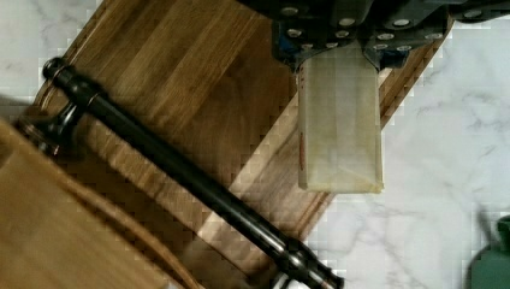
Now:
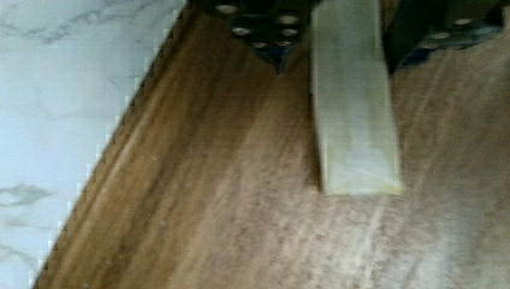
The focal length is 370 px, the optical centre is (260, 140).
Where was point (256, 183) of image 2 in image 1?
out of view
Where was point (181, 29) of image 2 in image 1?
out of view
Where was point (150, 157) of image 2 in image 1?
out of view
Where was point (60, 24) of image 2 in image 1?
out of view
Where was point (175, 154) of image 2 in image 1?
out of view
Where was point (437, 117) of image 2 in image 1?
out of view
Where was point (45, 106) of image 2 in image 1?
out of view
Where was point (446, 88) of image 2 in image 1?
out of view
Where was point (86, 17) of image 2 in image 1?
out of view
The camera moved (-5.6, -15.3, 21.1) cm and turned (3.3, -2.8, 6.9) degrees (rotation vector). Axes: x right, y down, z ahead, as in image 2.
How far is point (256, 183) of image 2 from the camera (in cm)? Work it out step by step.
In image 1: out of view, so can't triangulate
Depth by eye: about 19.4 cm
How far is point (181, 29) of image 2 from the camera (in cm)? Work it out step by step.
In image 1: out of view, so can't triangulate
Depth by eye: about 21.1 cm
